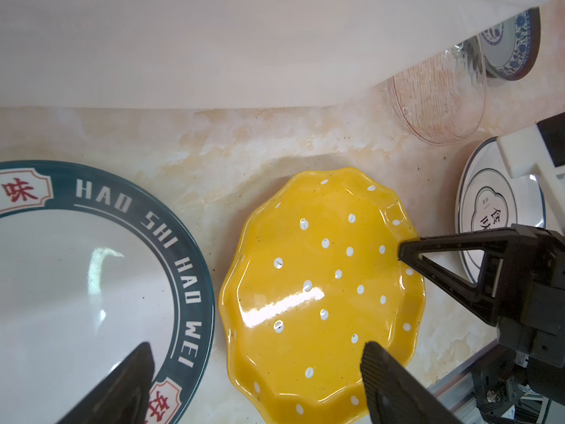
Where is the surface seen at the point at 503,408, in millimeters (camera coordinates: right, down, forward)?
(268, 225, 334)

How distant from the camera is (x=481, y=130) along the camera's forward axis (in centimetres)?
33.0

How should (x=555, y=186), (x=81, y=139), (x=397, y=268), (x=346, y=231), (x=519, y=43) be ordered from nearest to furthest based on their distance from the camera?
(x=81, y=139)
(x=555, y=186)
(x=346, y=231)
(x=397, y=268)
(x=519, y=43)

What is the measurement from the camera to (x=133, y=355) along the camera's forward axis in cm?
7.9

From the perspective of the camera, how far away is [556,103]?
414 millimetres

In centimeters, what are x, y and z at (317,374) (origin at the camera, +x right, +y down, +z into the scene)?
(2.8, 12.5, 20.9)

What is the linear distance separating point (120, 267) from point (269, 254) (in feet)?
0.339

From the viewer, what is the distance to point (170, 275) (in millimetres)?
164

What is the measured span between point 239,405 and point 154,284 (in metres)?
0.111

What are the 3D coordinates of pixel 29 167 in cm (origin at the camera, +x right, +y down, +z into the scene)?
(-13.8, -2.2, 12.3)

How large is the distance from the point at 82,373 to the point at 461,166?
398mm

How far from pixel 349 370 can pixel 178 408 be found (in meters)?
0.141

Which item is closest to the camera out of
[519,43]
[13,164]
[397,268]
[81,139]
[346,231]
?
[13,164]

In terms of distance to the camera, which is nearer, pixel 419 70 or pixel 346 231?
pixel 346 231

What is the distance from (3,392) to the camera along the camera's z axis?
0.126m

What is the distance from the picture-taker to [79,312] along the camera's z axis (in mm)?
143

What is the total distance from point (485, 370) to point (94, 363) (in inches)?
15.93

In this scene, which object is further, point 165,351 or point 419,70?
point 419,70

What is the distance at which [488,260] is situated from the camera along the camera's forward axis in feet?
0.622

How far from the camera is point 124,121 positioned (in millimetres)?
155

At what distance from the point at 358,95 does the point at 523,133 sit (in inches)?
4.72

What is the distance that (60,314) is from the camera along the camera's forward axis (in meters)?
0.139

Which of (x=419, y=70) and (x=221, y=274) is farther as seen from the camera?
(x=419, y=70)
